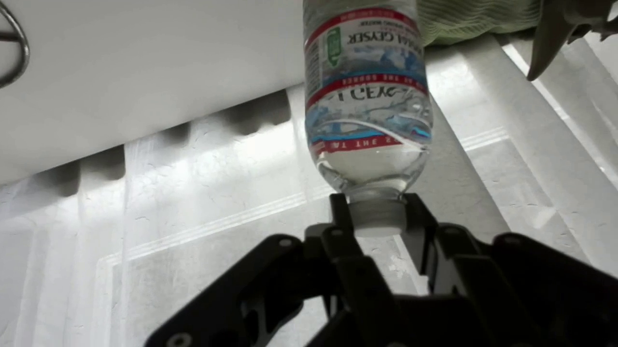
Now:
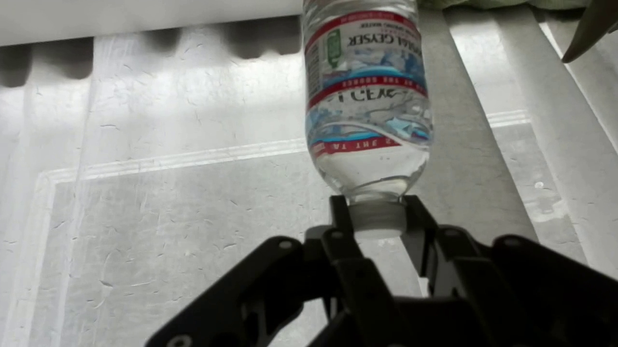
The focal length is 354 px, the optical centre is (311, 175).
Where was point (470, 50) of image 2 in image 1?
[441, 87]
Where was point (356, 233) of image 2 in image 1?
on the gripper
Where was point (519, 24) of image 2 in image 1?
[484, 52]
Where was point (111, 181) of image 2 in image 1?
[148, 264]
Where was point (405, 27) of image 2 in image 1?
moved
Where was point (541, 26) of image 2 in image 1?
[505, 49]
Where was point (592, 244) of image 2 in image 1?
[586, 253]
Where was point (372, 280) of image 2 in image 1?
on the gripper
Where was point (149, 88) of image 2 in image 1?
[170, 178]
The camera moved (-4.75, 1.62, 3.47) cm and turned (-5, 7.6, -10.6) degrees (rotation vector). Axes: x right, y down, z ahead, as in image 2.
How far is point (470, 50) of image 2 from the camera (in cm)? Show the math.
Same point in image 1: (441, 87)
Lens distortion: small
Corrected for the turn = (441, 87) rotated by (5, -7.6, 10.6) degrees = (409, 79)
Disparity in x = 409 − 470 = -61 px
Pixels from centre = 409 − 311 = 98 px
Depth = (focal length × move right − pixels from centre × move ahead) / disparity = (354 × (-4.75) − 98 × 3.47) / (-61) = (-1681.5 − 340.06) / (-61) = -2021.56 / (-61) = 33.1 cm
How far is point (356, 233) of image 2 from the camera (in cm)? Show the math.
Same point in image 1: it moves with the camera, so can't triangulate
Estimated depth ≈ 15.3 cm
